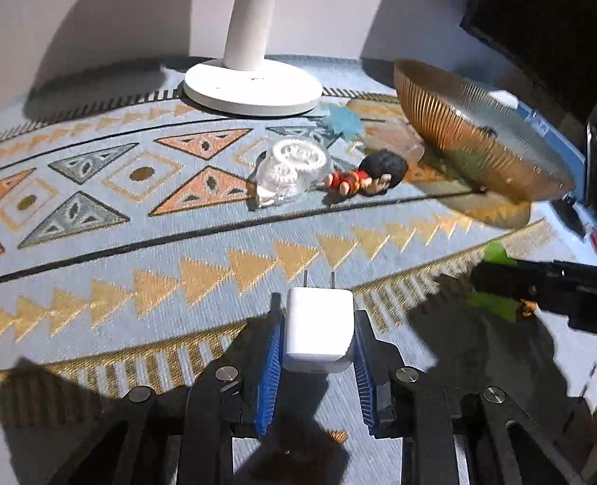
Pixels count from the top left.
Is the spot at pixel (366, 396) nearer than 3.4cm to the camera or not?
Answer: no
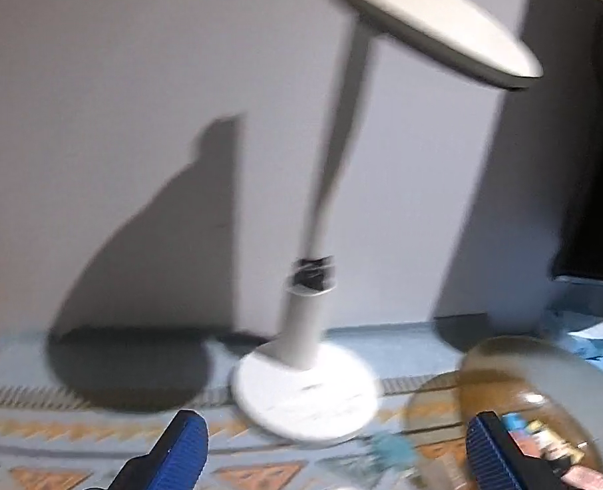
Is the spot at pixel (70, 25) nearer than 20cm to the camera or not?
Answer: no
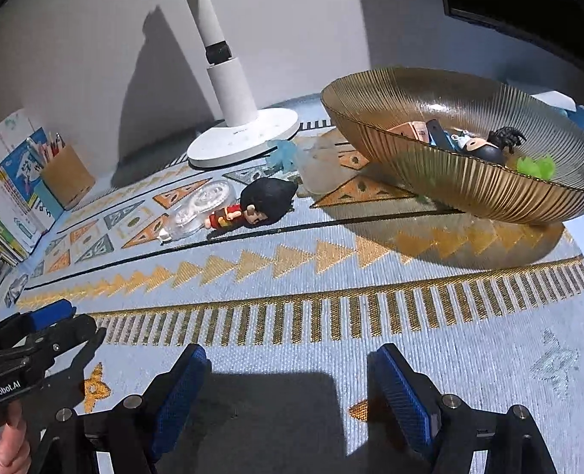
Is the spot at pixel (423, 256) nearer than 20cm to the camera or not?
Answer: yes
